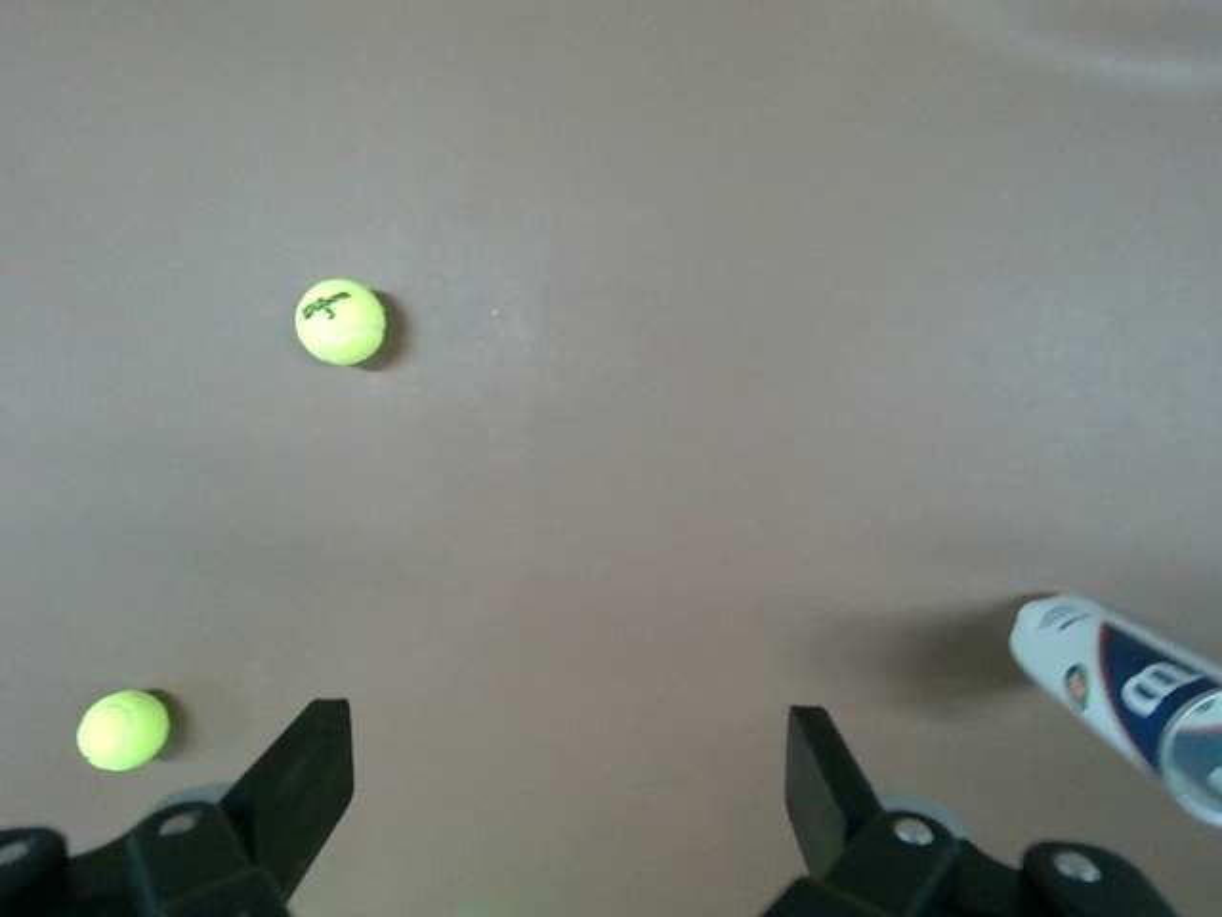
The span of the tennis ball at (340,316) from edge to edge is 0.068 m.
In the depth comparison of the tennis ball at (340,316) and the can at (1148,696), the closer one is the can.
